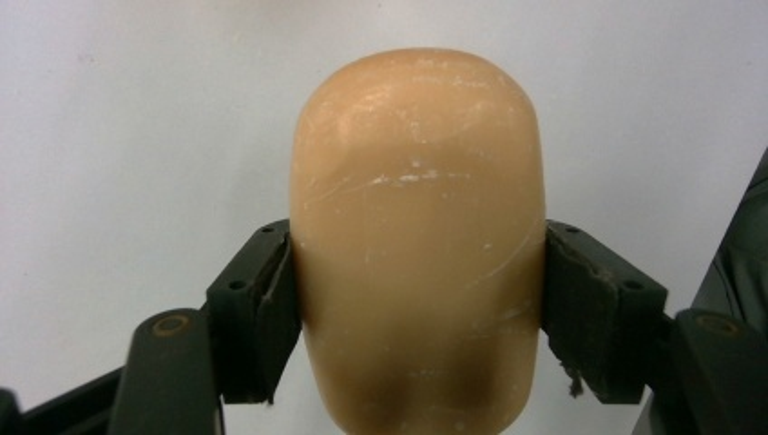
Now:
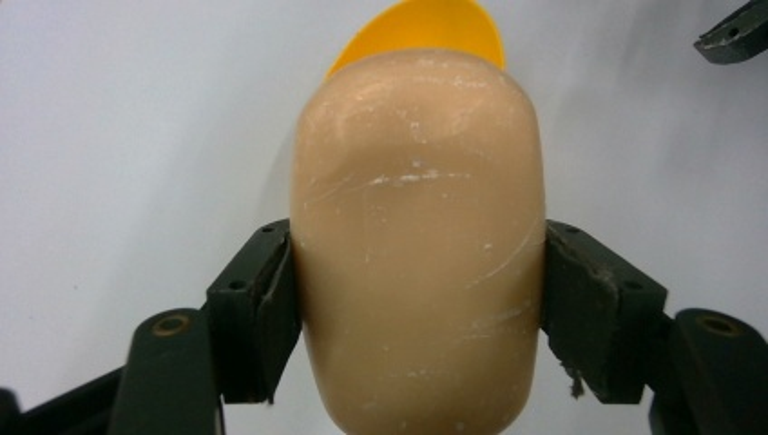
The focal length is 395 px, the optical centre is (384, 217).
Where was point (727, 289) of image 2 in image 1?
out of view
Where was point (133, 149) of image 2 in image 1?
out of view
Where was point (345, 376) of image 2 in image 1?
moved
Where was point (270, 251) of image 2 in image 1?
on the gripper
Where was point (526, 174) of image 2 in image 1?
moved
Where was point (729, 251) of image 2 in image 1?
out of view
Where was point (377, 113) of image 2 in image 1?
moved
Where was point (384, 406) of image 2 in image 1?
moved
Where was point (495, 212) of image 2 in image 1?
moved
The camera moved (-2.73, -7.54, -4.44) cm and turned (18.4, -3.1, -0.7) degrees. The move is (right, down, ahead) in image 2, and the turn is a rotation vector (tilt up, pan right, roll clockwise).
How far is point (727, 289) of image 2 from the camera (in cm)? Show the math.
In image 1: out of view, so can't triangulate
Depth ≈ 19.1 cm
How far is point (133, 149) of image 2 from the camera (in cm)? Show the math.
In image 1: out of view, so can't triangulate
Depth ≈ 24.3 cm
